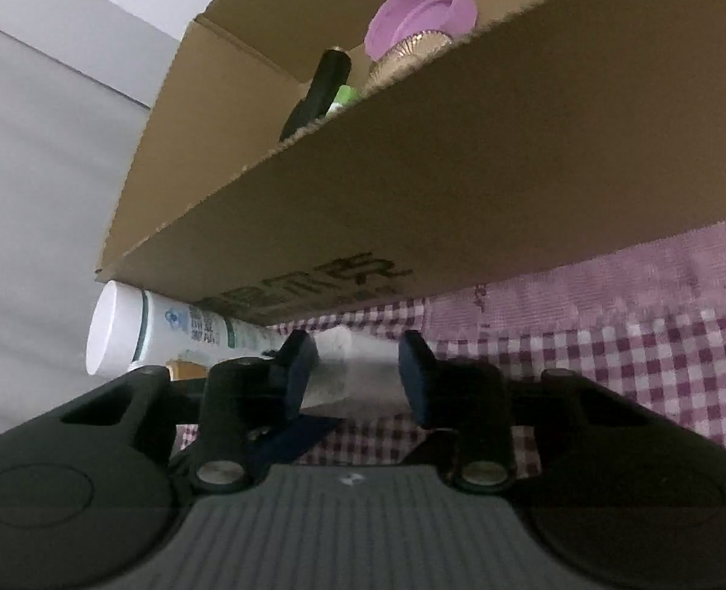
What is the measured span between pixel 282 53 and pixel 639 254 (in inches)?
11.61

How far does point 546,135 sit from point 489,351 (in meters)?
0.103

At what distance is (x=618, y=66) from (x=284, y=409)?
9.7 centimetres

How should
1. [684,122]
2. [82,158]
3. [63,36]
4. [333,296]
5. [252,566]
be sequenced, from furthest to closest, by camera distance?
[82,158] > [63,36] > [333,296] > [684,122] > [252,566]

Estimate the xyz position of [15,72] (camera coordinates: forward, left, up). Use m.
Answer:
(0.765, 0.884, 0.525)

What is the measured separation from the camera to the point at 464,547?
47 millimetres

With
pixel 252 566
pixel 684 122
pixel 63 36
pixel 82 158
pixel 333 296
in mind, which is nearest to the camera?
pixel 252 566

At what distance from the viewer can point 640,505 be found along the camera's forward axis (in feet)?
0.156

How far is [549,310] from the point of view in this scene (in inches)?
6.21

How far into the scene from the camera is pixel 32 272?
33.12 inches

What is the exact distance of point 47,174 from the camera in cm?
86.6

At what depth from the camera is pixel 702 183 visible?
0.094 metres

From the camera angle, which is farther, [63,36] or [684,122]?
[63,36]

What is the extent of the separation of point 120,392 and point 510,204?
107mm

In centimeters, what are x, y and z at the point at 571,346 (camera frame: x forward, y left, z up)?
(14.8, -7.4, -2.0)

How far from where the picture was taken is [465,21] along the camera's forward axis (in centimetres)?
20.3

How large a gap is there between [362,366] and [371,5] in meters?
0.252

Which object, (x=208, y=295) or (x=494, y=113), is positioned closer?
(x=494, y=113)

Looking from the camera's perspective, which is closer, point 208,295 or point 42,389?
point 208,295

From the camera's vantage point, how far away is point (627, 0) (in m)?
0.050

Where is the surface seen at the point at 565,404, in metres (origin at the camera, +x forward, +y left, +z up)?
(0.077, -0.038, -0.022)

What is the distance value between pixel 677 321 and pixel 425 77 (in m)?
0.114

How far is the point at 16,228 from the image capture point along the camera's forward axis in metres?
0.812
